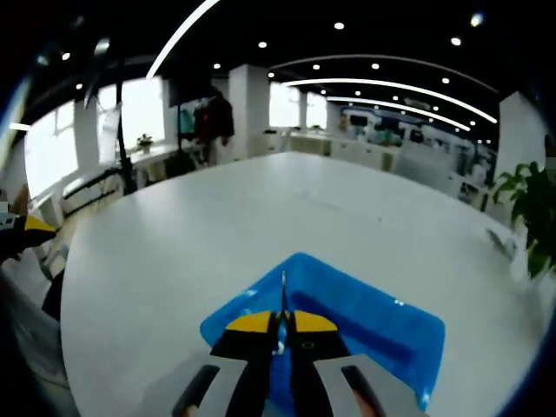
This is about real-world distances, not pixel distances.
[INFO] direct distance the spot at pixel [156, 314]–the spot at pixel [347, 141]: 269.8 centimetres
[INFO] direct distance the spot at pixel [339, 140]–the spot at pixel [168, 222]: 257.2 centimetres
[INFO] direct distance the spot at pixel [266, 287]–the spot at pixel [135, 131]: 450.6 centimetres
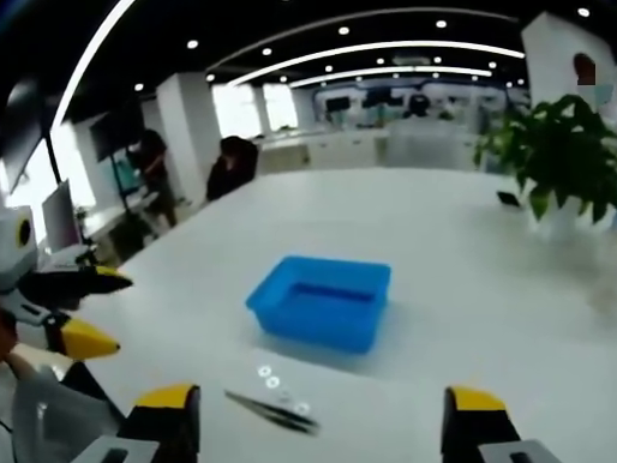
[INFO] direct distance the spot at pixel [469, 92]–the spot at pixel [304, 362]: 540.6 centimetres
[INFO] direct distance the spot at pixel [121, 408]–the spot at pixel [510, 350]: 53.2 centimetres
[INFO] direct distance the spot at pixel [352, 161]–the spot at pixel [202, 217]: 210.3 centimetres
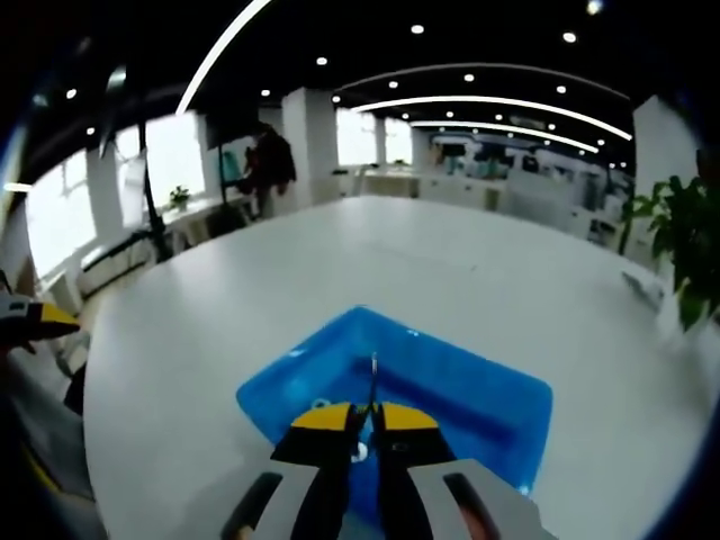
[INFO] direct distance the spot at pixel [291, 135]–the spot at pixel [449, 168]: 331.7 centimetres
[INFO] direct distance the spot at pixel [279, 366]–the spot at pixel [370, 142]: 578.6 centimetres
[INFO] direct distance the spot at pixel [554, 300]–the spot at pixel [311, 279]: 38.0 centimetres
